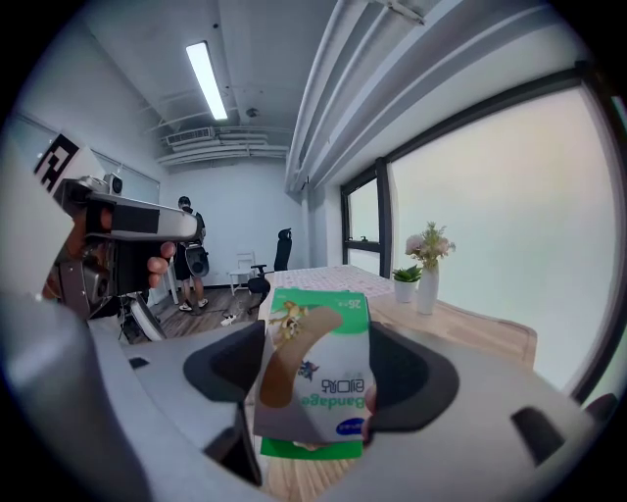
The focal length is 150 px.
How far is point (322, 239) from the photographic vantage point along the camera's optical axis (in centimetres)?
245.3

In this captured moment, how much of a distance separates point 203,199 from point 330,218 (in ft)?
8.715

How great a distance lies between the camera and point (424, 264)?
0.472m

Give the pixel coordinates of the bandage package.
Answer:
[315,387]

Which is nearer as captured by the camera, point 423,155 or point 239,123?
point 423,155

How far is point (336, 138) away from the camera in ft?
4.282

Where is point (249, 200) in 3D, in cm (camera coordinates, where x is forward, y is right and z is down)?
(282.2, -138.7, -104.0)

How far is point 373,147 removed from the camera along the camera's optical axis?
1.083 metres

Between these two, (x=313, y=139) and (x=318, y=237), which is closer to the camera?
(x=313, y=139)

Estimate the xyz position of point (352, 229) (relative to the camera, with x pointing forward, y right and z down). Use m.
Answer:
(2.224, 0.553, -0.319)

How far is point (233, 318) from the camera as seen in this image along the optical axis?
174.7 cm

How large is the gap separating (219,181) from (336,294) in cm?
354.5

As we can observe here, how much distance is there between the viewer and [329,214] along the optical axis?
2241mm

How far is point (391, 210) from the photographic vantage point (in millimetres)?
1326

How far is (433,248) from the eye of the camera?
1.363 feet

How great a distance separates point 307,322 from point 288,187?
308.4cm

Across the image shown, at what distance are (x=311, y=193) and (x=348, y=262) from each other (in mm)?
1528

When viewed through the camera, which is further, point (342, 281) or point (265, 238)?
point (265, 238)
